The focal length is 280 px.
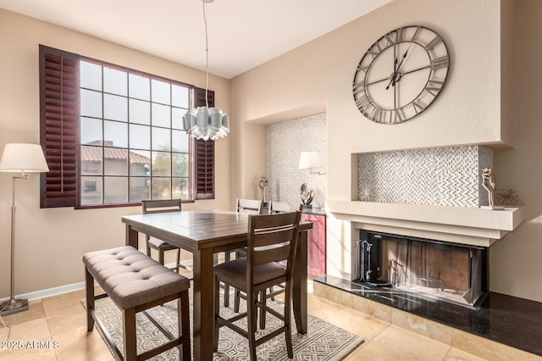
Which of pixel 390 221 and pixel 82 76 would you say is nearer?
pixel 390 221

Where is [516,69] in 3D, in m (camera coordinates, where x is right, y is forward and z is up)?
(2.14, 2.43, 0.96)

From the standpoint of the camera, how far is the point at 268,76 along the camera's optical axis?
12.9 feet

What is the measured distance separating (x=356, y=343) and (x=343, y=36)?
2941 mm

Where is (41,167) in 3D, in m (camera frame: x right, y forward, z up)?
(-2.10, 2.55, 0.12)

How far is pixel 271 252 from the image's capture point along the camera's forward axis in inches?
70.7

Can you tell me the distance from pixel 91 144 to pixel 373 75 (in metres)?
3.23

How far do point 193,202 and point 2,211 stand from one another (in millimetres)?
2021

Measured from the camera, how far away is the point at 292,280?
2.12 meters

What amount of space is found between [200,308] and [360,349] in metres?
1.23

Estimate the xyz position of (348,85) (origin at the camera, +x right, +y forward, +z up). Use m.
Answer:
(0.82, 2.96, 1.01)

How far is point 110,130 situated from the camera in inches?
135

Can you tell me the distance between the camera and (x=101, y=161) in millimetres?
3350

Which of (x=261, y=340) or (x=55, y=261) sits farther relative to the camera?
(x=55, y=261)

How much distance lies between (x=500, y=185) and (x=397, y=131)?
1027 millimetres

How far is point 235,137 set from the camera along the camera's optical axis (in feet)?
14.7

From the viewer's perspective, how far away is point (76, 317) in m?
2.50

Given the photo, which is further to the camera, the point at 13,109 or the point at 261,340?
the point at 13,109

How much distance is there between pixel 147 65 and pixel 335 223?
3140mm

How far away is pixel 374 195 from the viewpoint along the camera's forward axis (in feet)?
9.71

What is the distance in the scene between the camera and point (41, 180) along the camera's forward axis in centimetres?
289

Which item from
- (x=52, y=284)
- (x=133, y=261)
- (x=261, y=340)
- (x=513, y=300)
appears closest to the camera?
(x=261, y=340)

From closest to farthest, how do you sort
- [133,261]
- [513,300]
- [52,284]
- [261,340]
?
[261,340] → [133,261] → [513,300] → [52,284]
